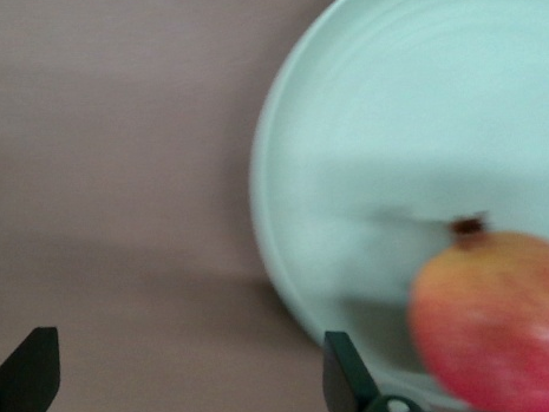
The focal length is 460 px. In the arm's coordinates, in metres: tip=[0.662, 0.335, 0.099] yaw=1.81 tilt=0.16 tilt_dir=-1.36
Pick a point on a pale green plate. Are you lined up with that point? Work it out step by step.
Pale green plate: pixel (436, 99)
Going straight down, the gripper lands at: (232, 261)
Offset right in the image ≈ 0.105 m
Offset up in the image ≈ 0.089 m
Image right, in the arm's axes = (cos(yaw), sin(yaw)) = (cos(1.81), sin(1.81)) = (-0.237, 0.972)
Image up, in the arm's axes = (-sin(yaw), cos(yaw)) = (-0.972, -0.237)
Move = offset right × image right + offset up × image up = 0.105 × (-0.237, 0.972) + 0.089 × (-0.972, -0.237) = (-0.111, 0.081) m
Goal = tip + move = (0.662, 0.335) + (-0.111, 0.081) = (0.551, 0.416) m
Distance to move = √((-0.111)² + 0.081²) = 0.137 m
Lined up (within 0.02 m)? 0.137 ≥ 0.02, so no
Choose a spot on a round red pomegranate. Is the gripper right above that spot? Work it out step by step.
Round red pomegranate: pixel (503, 314)
Going straight down, the gripper lands at: (232, 261)
Offset right in the image ≈ 0.119 m
Offset up in the image ≈ 0.000 m
Image right, in the arm's axes = (cos(yaw), sin(yaw)) = (cos(1.81), sin(1.81)) = (-0.237, 0.972)
Image up, in the arm's axes = (-sin(yaw), cos(yaw)) = (-0.972, -0.237)
Move = offset right × image right + offset up × image up = 0.119 × (-0.237, 0.972) + 0.000 × (-0.972, -0.237) = (-0.028, 0.116) m
Goal = tip + move = (0.662, 0.335) + (-0.028, 0.116) = (0.634, 0.451) m
Distance to move = √((-0.028)² + 0.116²) = 0.119 m
Lined up (within 0.02 m)? 0.119 ≥ 0.02, so no
